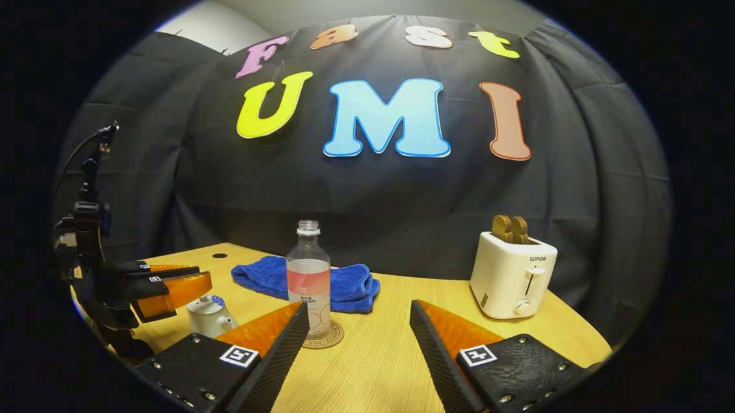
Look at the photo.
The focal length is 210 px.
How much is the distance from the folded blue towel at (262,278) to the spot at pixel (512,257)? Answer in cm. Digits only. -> 50.6
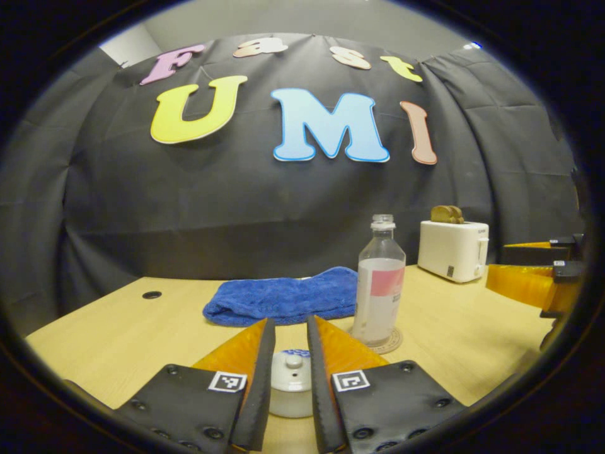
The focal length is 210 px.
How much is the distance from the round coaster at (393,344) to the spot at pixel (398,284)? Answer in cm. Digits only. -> 11.7
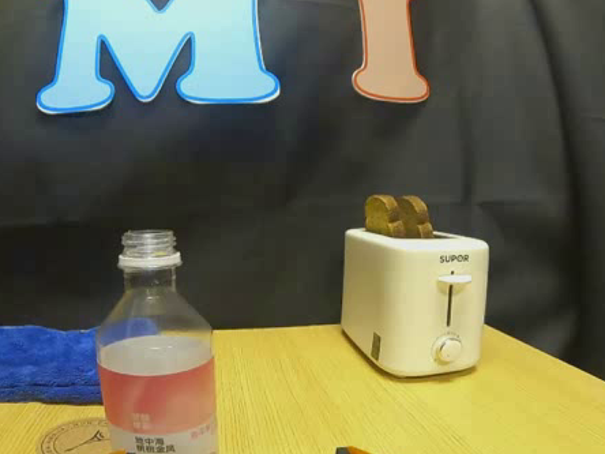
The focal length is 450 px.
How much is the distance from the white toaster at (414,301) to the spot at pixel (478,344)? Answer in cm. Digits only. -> 9.8
